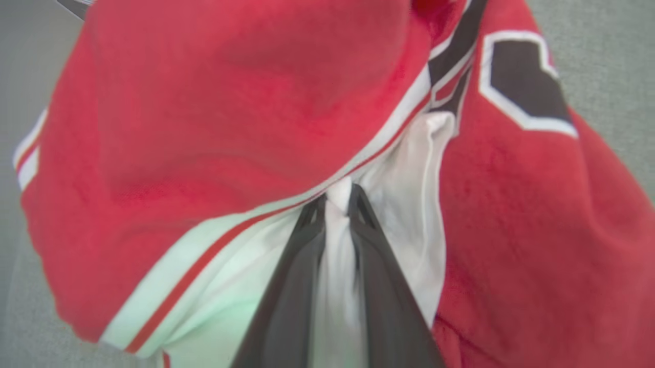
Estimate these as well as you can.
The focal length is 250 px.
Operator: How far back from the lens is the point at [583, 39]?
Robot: It's 9.8cm away.
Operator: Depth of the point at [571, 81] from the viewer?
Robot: Depth: 9.7cm.
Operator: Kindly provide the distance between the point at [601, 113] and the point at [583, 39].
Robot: Just about 3.3cm.
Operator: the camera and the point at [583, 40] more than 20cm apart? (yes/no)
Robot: no
